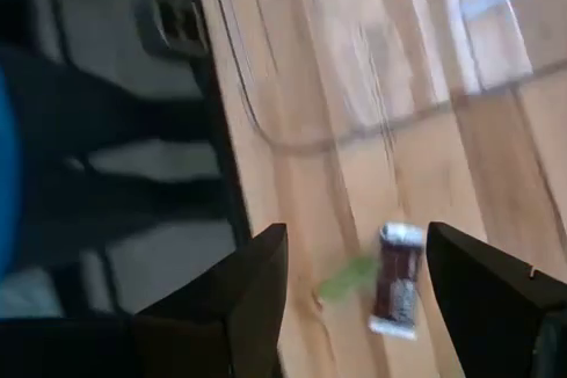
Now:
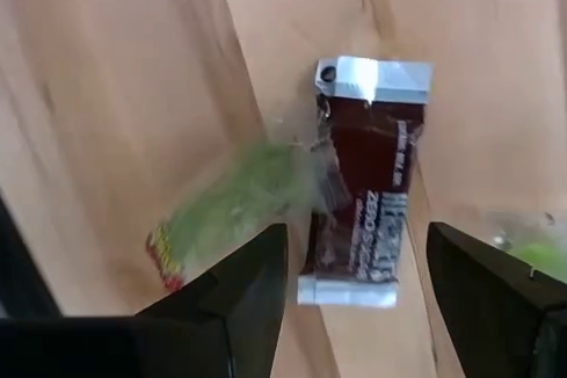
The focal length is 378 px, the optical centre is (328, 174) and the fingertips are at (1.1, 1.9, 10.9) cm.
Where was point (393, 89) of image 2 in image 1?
[410, 238]
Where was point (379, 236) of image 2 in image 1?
[403, 299]
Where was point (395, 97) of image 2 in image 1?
[408, 242]
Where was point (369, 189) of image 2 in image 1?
[397, 277]
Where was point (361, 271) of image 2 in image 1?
[394, 314]
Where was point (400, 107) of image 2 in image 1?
[410, 246]
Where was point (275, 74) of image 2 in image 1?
[365, 228]
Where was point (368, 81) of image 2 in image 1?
[400, 234]
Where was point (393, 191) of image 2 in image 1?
[409, 279]
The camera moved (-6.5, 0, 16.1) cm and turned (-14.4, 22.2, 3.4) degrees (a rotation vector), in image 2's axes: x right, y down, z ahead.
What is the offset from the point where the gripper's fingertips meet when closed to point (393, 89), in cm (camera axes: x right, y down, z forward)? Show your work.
In image 1: (410, 238)
Lens distortion: small
Corrected for the turn = (410, 238) rotated by (14.4, -22.2, -3.4) degrees = (262, 141)
Disparity in x = 262 - 393 = -131 px
Pixels from centre = 262 - 328 = -66 px
Depth = (focal length · move right - pixels from centre · move ahead) / disparity = (378 · (-6.5) - (-66) · 16.1) / (-131) = (-2457 - (-1062.6)) / (-131) = -1394.4 / (-131) = 10.6 cm
Right of the camera = (x - centre x) · depth / focal length = (393 - 328) · 10.6 / 378 = 1.8 cm
Down from the camera = (y - centre y) · depth / focal length = (89 - 174) · 10.6 / 378 = -2.4 cm
Offset = (right, down, depth) - fingertips = (1.8, -2.4, 10.6) - (1.1, 1.9, 10.9) = (0.7, -4.3, -0.3) cm
Between the fingers? no
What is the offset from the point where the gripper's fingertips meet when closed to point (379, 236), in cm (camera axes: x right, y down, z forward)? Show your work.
In image 1: (403, 299)
Lens distortion: small
Corrected for the turn = (403, 299) rotated by (14.4, -22.2, -3.4) degrees = (258, 198)
Disparity in x = 258 - 379 = -121 px
Pixels from centre = 258 - 328 = -70 px
Depth = (focal length · move right - pixels from centre · move ahead) / disparity = (378 · (-6.5) - (-70) · 16.1) / (-121) = (-2457 - (-1127)) / (-121) = -1330 / (-121) = 11.0 cm
Right of the camera = (x - centre x) · depth / focal length = (379 - 328) · 11.0 / 378 = 1.5 cm
Down from the camera = (y - centre y) · depth / focal length = (236 - 174) · 11.0 / 378 = 1.8 cm
Offset = (right, down, depth) - fingertips = (1.5, 1.8, 11.0) - (1.1, 1.9, 10.9) = (0.4, -0.1, 0.1) cm
Between the fingers? yes
